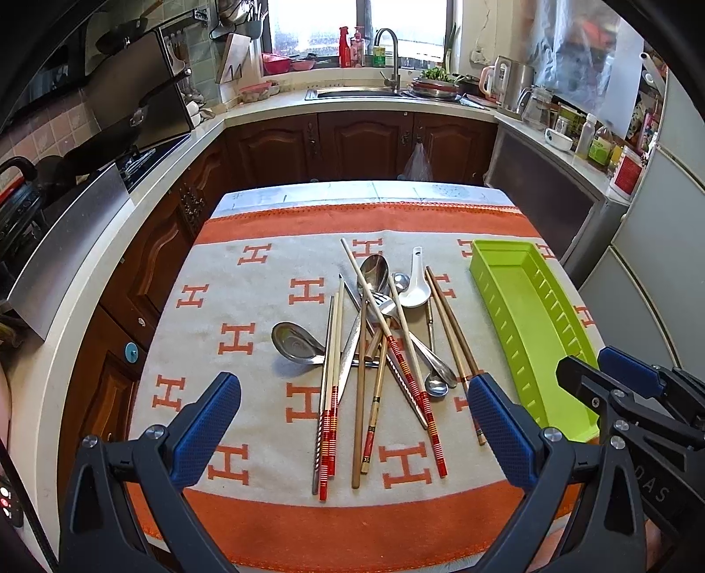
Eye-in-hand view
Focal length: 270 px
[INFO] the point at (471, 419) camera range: 24.2 cm.
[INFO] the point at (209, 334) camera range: 30.9 cm.
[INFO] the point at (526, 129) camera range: 71.5 cm.
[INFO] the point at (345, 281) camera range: 36.2 cm.
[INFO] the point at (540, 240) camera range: 43.0 cm.
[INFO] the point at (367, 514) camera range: 18.7 cm.
